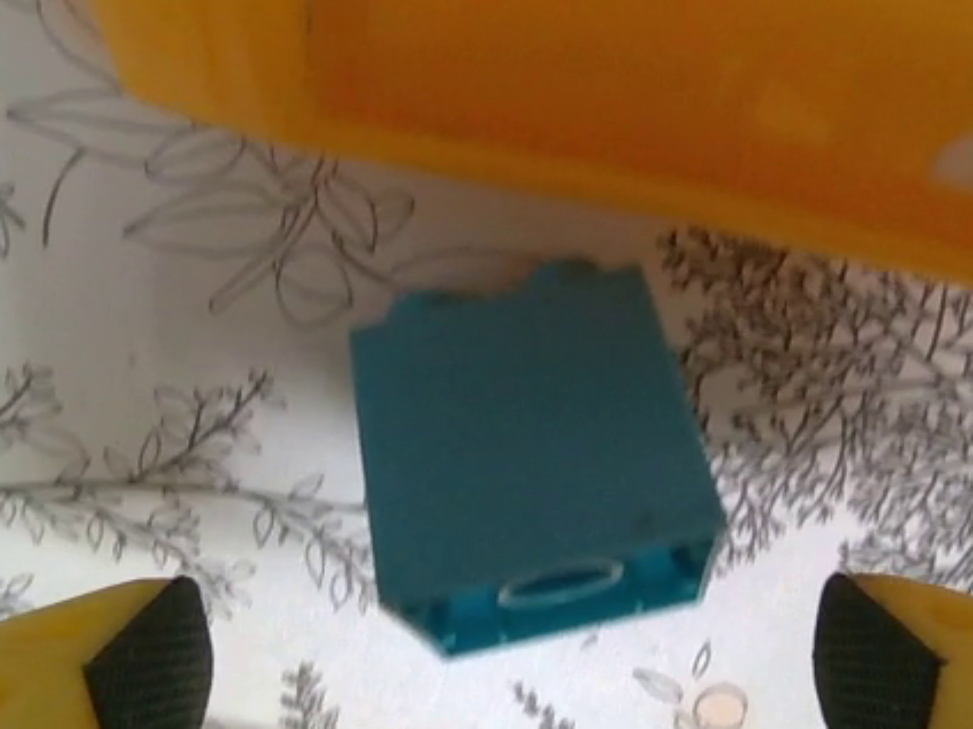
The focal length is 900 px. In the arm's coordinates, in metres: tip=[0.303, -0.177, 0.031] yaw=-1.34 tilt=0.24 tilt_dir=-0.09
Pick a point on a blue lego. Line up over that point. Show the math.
Blue lego: pixel (530, 456)
Spot straight below the gripper: (507, 597)
Offset right in the image: about 0.002 m
Offset up in the image: about 0.021 m
Image right, in the arm's axes = (cos(yaw), sin(yaw)) = (cos(-1.34), sin(-1.34)) = (0.229, -0.973)
Image up, in the arm's axes = (-sin(yaw), cos(yaw)) = (0.973, 0.229)
Move = offset right * image right + offset up * image up = 0.002 * (0.229, -0.973) + 0.021 * (0.973, 0.229) = (0.021, 0.003) m
New position = tip + move = (0.303, -0.177) + (0.021, 0.003) = (0.324, -0.174) m
Length of the move = sqrt(0.021^2 + 0.003^2) = 0.021 m
Lined up to begin with (within 0.02 m)? 0.021 >= 0.02, so no
